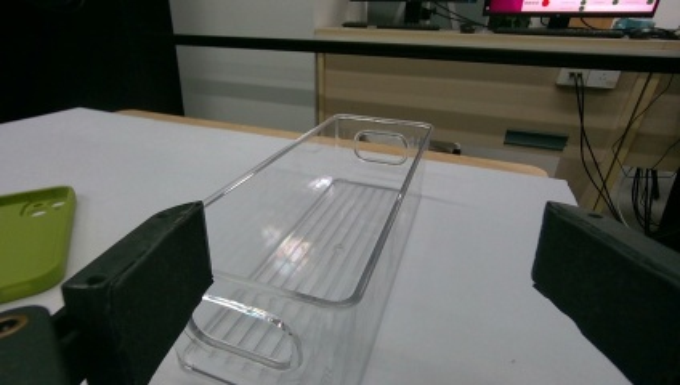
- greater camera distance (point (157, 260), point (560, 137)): Point (560, 137).
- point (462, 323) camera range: 0.204 meters.
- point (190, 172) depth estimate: 0.393 meters.
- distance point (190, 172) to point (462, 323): 0.322 meters.
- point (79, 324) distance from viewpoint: 0.057 meters.
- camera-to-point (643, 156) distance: 1.215 meters.
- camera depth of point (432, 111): 1.427 meters.
